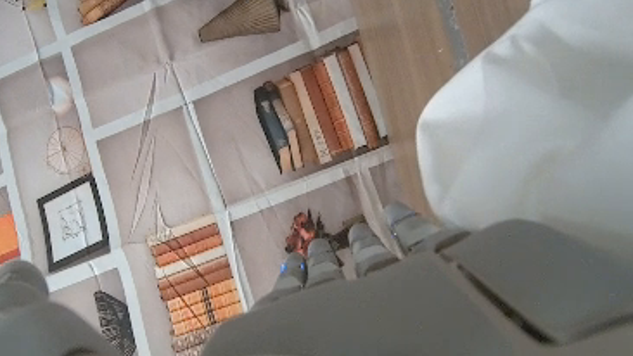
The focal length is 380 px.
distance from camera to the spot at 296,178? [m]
0.513 m
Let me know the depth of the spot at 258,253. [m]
0.500 m
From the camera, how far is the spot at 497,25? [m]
0.214 m
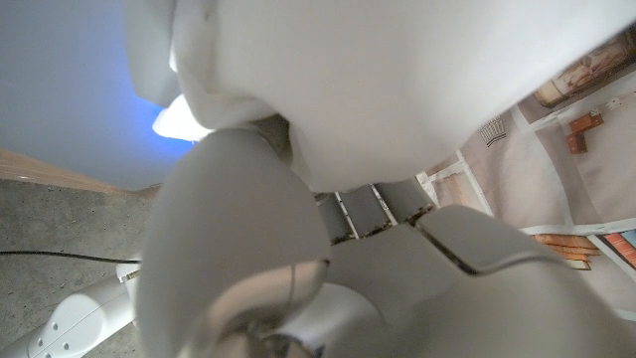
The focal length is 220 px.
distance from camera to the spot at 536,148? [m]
0.456 m
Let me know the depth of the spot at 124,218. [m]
0.607 m
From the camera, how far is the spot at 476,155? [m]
0.585 m
